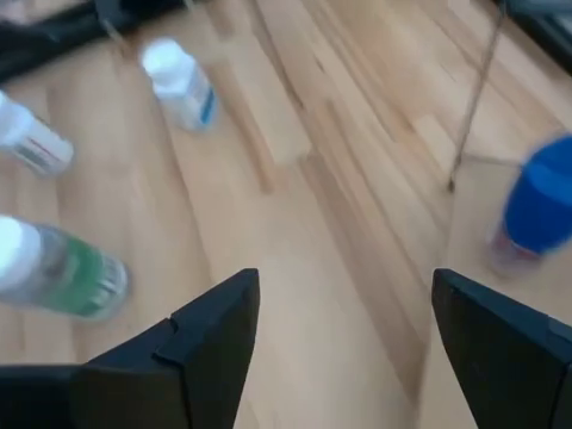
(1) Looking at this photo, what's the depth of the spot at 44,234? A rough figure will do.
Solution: 12 inches
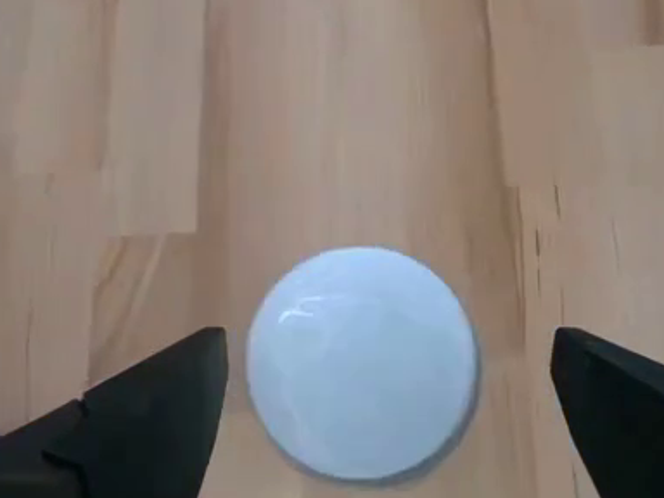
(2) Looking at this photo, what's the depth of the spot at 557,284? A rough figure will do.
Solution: 9 inches
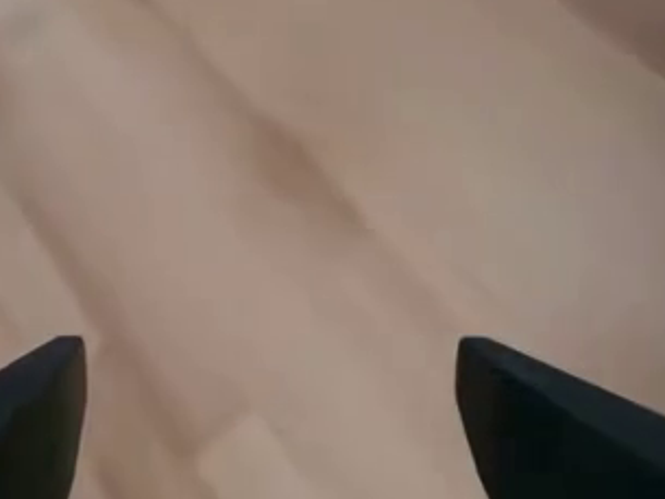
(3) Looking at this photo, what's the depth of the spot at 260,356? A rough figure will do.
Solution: 12 inches
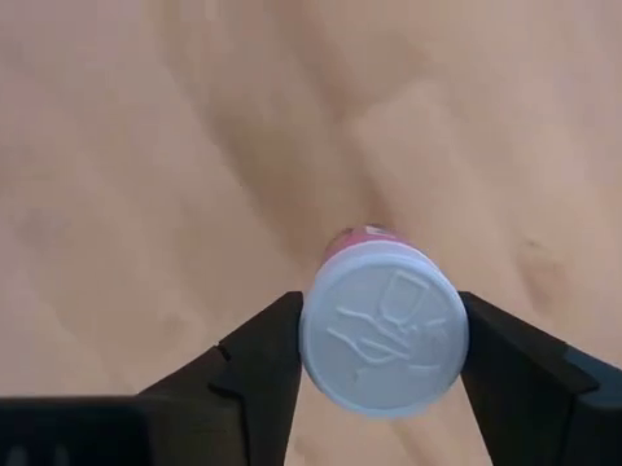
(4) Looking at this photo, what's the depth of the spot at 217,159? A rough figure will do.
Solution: 7 inches
